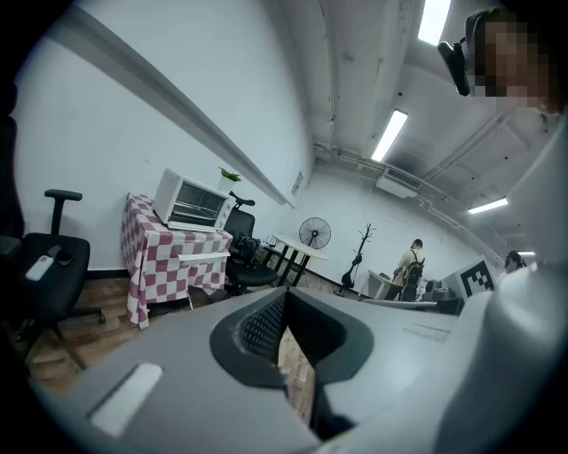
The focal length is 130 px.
less depth (pixel column 258, row 119 vs the white toaster oven) ... The white toaster oven.
red-and-white checked cloth position in the image ... column 169, row 258
measured depth of pixel column 400, row 238 ... 2.69 metres.
